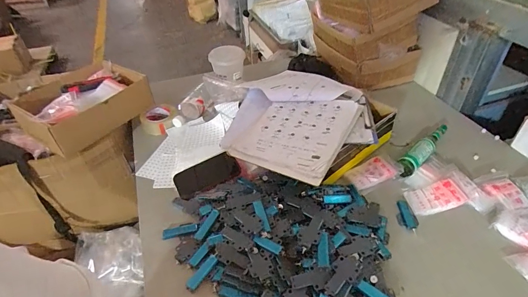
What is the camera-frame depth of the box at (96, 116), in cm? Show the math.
Edges: (28, 134), (145, 75)
True size across the view ≈ 37.4 cm
Apparent size = √((145 - 28)² + (134 - 75)²) = 131 px
Focal length ≈ 320 px
Depth = focal length · true size / apparent size = 320 · 37.4 / 131 = 91.4 cm
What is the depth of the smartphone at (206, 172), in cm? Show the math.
Edges: (176, 189), (237, 161)
True size across the view ≈ 17.3 cm
Apparent size = √((237 - 176)² + (189 - 161)²) = 67 px
Depth = focal length · true size / apparent size = 320 · 17.3 / 67 = 82.6 cm
